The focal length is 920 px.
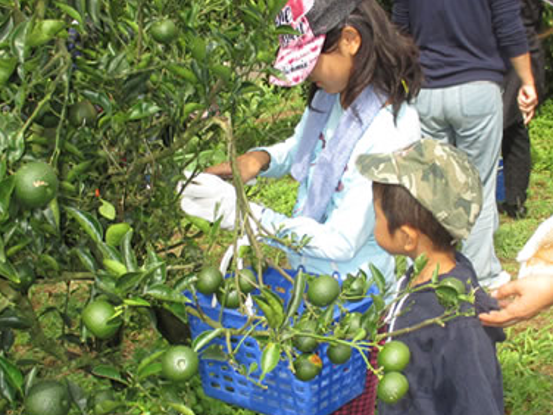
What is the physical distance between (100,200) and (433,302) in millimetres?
873

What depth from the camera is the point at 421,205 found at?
2.07 m

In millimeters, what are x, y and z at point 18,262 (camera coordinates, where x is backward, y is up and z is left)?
(-1397, -82, 383)

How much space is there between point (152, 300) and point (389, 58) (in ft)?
4.32

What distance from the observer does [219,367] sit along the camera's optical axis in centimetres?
201

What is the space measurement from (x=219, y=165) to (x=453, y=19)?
183 cm

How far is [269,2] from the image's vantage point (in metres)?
1.55

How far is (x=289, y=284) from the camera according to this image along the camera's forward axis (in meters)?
2.14

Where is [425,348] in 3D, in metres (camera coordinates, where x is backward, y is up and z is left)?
(-2.04, -0.31, -0.33)

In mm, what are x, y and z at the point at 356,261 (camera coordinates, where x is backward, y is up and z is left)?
(-2444, -143, -213)

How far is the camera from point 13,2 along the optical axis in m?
1.33

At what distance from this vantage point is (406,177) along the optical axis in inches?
80.2

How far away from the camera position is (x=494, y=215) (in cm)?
397

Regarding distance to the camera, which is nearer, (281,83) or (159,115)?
(159,115)

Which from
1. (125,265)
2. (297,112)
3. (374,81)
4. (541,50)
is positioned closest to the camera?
(125,265)

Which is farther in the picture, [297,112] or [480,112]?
[297,112]

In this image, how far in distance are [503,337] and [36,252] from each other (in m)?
1.36

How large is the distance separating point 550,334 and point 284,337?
8.90ft

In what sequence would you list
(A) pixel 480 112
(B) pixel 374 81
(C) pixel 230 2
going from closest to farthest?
(C) pixel 230 2 < (B) pixel 374 81 < (A) pixel 480 112

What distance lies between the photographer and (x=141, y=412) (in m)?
1.42

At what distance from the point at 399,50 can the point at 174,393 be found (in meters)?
1.35

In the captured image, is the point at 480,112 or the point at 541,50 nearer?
the point at 480,112

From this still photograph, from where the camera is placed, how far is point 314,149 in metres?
2.65
